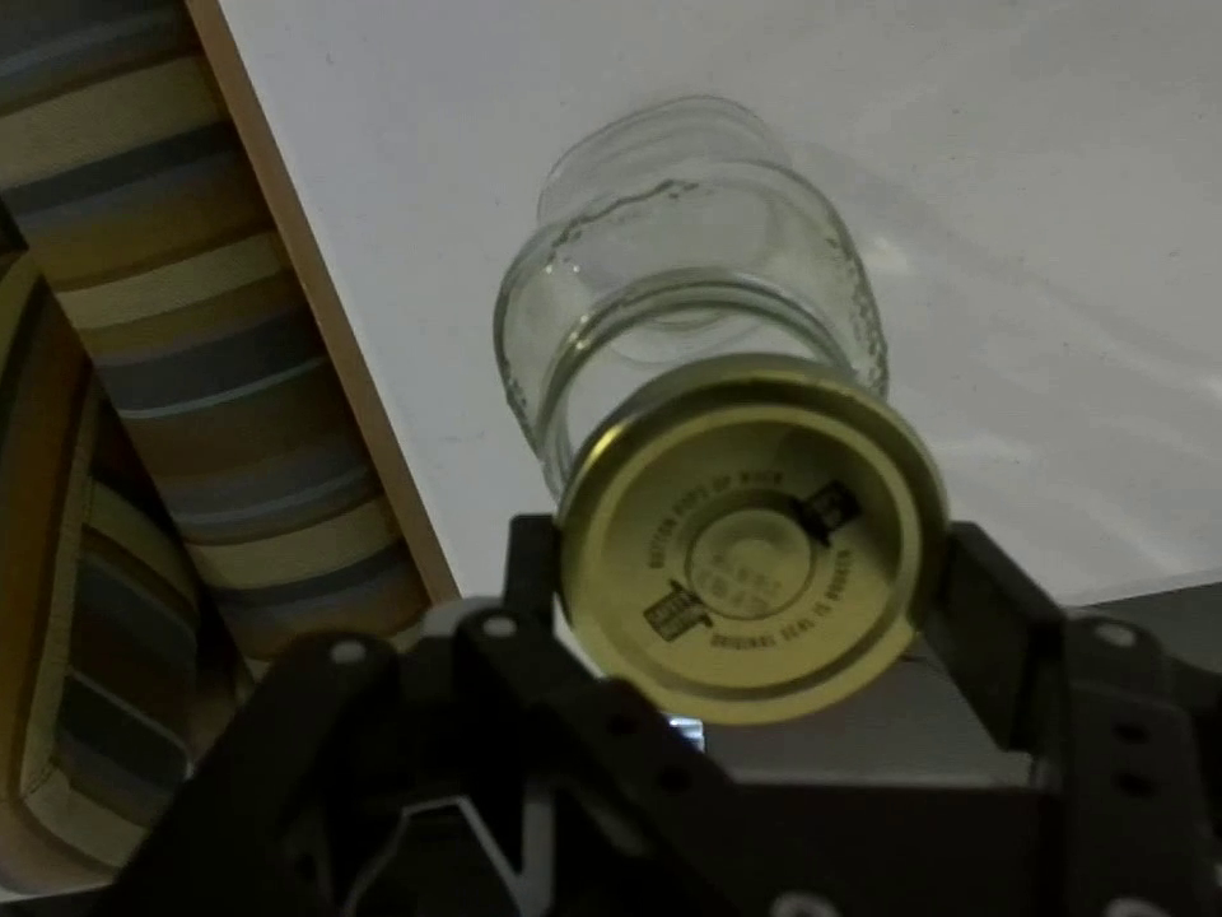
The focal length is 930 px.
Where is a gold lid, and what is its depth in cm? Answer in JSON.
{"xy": [752, 513], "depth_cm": 15.7}
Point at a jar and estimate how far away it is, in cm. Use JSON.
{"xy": [690, 345], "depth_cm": 16.5}
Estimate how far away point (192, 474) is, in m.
0.431
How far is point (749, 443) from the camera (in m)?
0.154
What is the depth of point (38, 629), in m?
0.399
